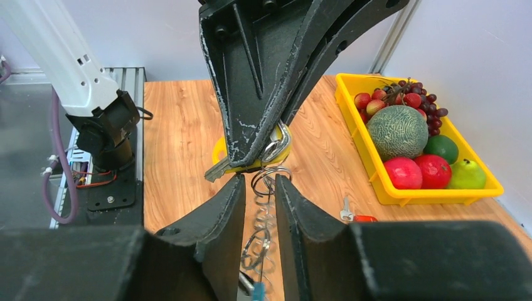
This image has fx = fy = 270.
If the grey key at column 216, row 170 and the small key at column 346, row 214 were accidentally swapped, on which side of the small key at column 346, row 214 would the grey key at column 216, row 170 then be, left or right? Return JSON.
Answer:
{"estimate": "right"}
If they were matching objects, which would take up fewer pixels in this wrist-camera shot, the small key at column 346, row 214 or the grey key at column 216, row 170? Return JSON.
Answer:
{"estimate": "the small key"}
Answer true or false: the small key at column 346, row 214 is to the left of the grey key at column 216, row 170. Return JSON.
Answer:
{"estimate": "false"}
